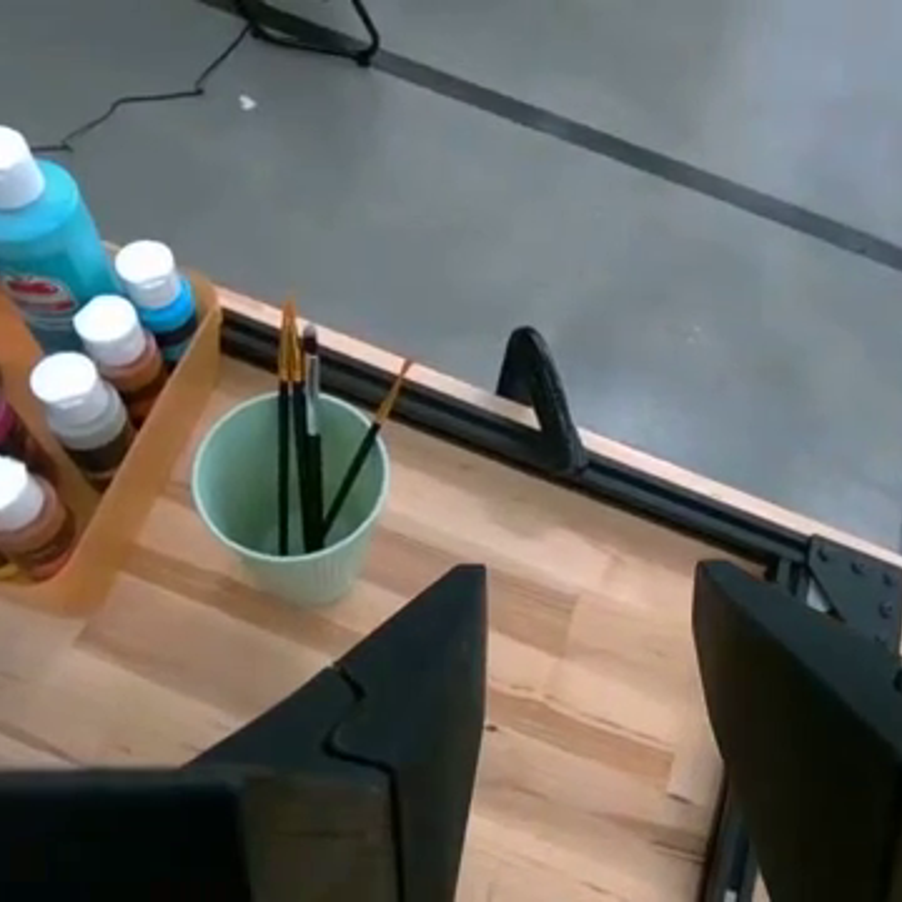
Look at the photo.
> What's the distance from the claw tips to the thin metal-ferruled paintbrush located at (336, 504) (metres)? Just the number.
0.292
> Is the cup beyond where the jaws end up after a 0.1 meters advance along their pointing direction?
Yes.
> Say whether the arm needs to shift left or right to align with the cup.
left
